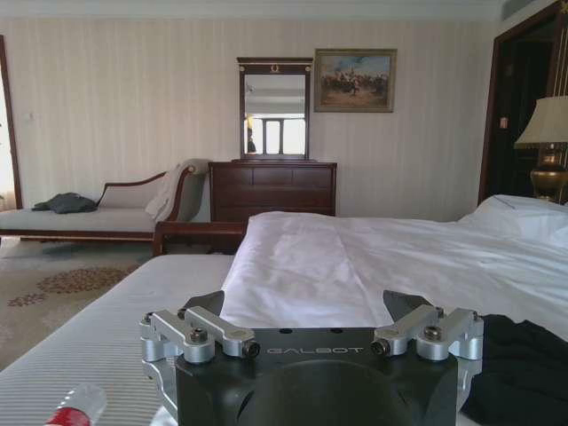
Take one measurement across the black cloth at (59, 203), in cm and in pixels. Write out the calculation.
Physical span ≈ 51.8 cm
Endpoints: (40, 203), (95, 203)
Span in pixels = 95 − 40 = 55 px
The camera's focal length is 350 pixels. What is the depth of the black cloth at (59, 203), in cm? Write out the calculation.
Distance from the camera = focal length × physical span / span in pixels = 350 × 51.8 / 55 = 329.6 cm
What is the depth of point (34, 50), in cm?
339.9
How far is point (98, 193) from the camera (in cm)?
360.3
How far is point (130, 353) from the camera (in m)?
0.81
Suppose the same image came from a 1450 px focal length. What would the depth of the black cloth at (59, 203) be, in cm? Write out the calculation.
Distance from the camera = focal length × physical span / span in pixels = 1450 × 51.8 / 55 = 1365.6 cm
